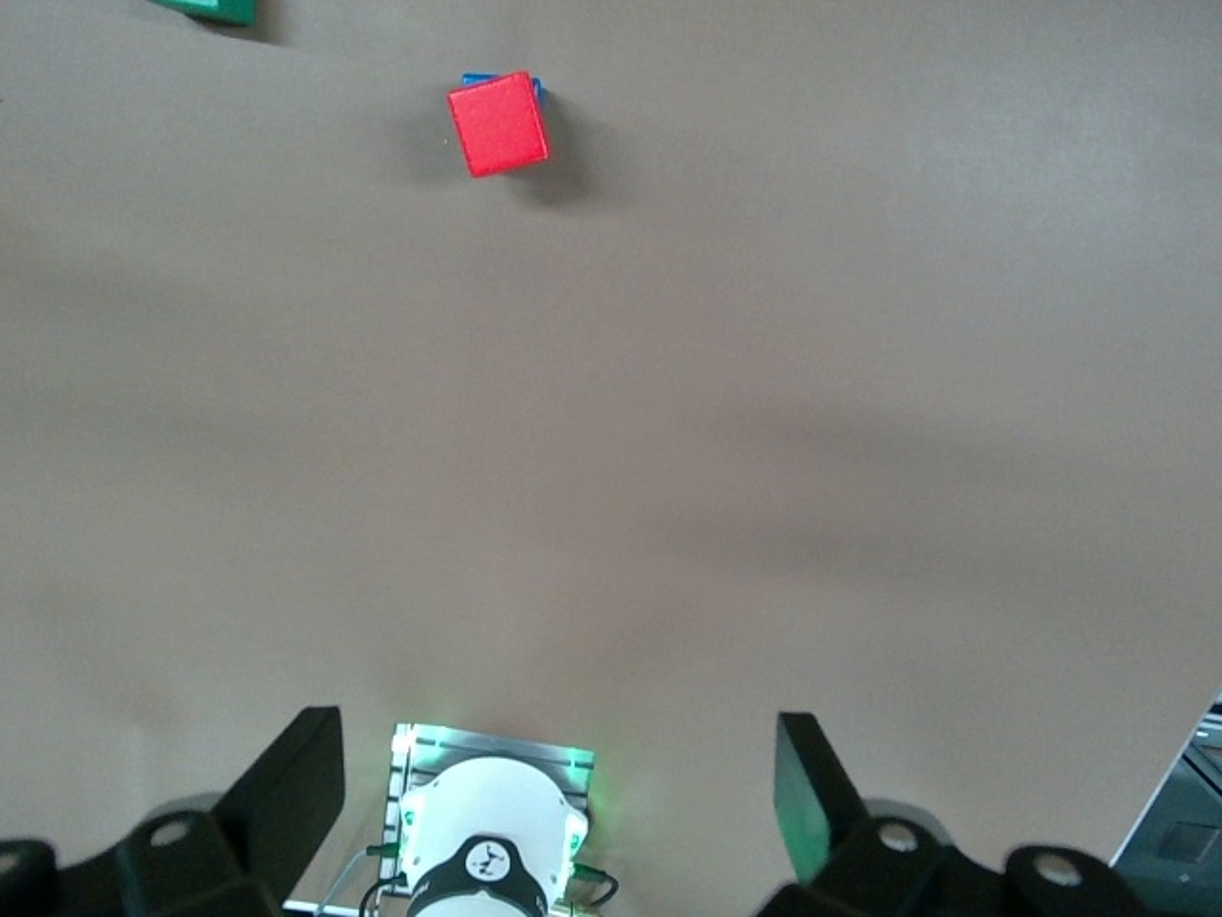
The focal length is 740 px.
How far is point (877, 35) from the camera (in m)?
0.51
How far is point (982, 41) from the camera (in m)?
0.51
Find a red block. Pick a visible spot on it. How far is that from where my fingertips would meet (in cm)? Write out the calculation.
Where the fingertips would meet: at (567, 730), depth ≈ 16.4 cm
Red block: at (499, 119), depth ≈ 44.2 cm
Ahead = object depth − fingertip depth = 44.2 − 16.4 = 27.8 cm
Right of the fingertips ≈ -5.9 cm
Down from the fingertips ≈ -26.5 cm
Total distance = √(ahead² + right² + down²) = √(27.8² + (-5.9)² + (-26.5)²) = 38.9 cm
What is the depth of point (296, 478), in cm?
62.0
